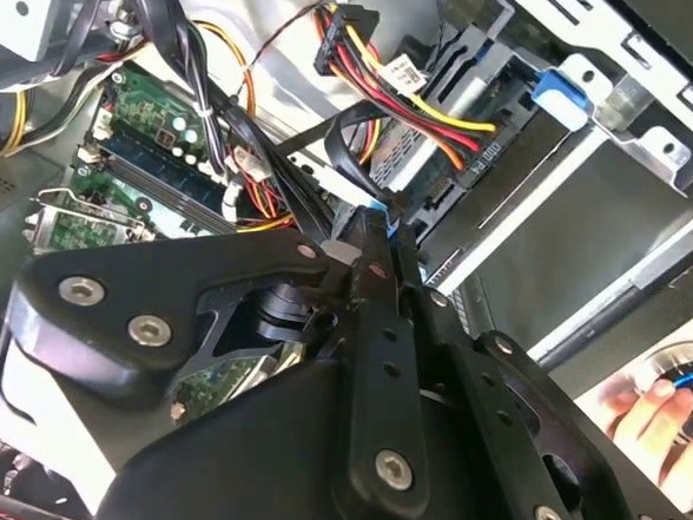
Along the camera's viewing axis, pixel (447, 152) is 15.1 cm out.
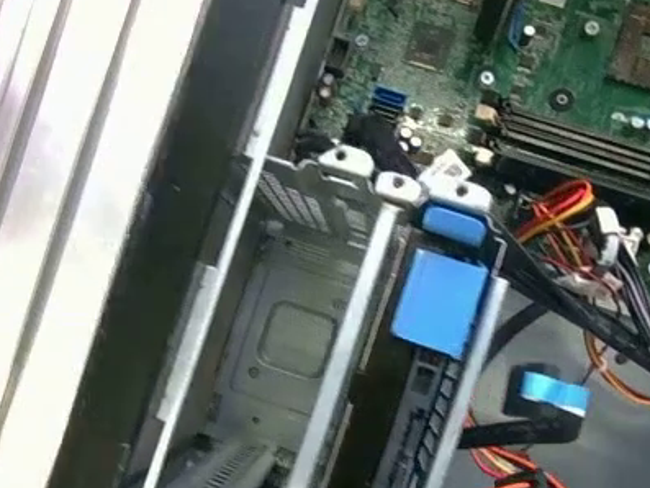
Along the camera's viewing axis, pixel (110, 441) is 16.9 cm out.
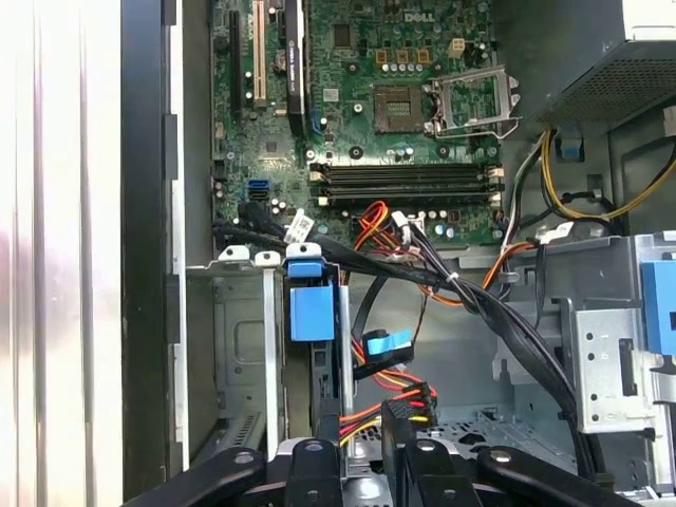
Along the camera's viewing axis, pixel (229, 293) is 35.7 cm out.
